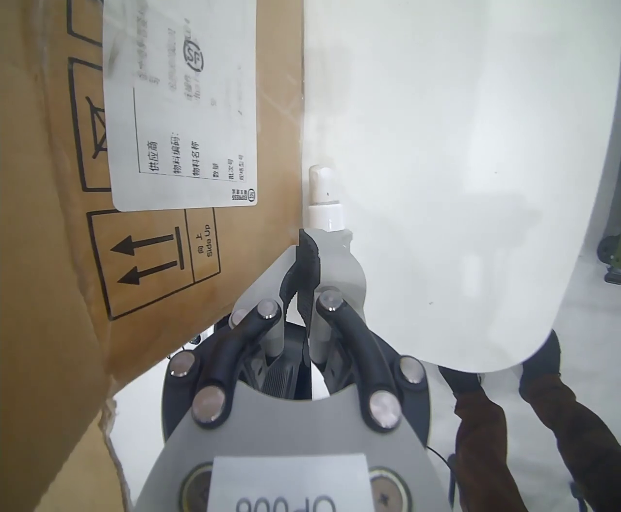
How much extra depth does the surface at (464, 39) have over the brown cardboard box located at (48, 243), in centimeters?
by 7.3 centimeters

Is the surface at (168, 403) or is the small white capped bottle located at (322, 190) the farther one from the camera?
The small white capped bottle located at (322, 190) sits farther back.

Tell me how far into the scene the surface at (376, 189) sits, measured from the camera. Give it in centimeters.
17.1 centimeters or so.

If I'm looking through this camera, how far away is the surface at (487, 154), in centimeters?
About 13.8 centimeters from the camera.

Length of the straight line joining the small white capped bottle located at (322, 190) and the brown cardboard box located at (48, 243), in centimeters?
Just about 13.8 centimeters.

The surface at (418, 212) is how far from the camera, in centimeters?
Around 16.3 centimeters.

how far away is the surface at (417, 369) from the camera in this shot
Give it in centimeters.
6.6 centimeters, roughly.

